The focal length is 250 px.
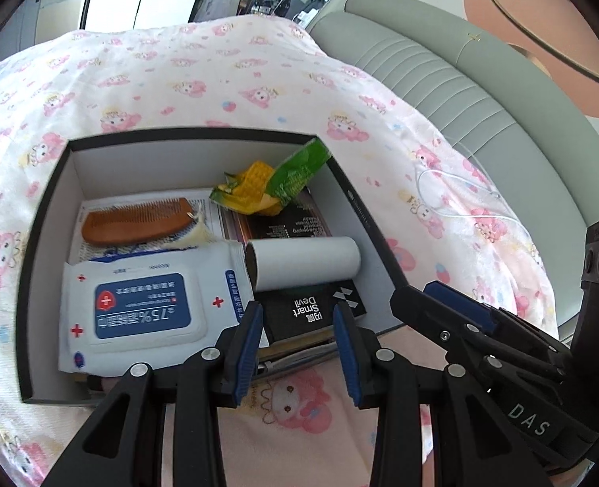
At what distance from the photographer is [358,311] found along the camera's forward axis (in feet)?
0.773

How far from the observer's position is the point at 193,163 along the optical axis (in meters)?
0.240

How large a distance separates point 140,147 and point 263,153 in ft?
0.465

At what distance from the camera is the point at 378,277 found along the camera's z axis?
0.220m

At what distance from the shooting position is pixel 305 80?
487 millimetres

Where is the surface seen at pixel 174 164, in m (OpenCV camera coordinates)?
(-0.135, -0.086, 0.230)

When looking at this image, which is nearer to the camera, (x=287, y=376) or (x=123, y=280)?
(x=123, y=280)

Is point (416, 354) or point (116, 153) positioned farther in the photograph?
point (416, 354)

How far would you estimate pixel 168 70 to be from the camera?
0.441m

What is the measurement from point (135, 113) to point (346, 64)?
26.48 inches

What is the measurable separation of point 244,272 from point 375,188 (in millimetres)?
254

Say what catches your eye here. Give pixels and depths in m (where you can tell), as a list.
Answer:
- white roll [304, 263]: 0.205 m
- dark booklet [314, 313]: 0.218 m
- black box [40, 234]
- wooden comb [137, 222]: 0.201 m
- wipes pack [139, 305]: 0.140 m

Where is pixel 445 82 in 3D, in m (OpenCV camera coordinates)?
(0.408, -0.447, 0.476)

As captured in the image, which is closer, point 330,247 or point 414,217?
point 330,247

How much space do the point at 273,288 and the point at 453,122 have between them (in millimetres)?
606

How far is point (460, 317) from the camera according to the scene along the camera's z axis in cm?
9.2

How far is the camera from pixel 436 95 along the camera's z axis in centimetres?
49.6

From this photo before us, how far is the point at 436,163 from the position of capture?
17.86 inches
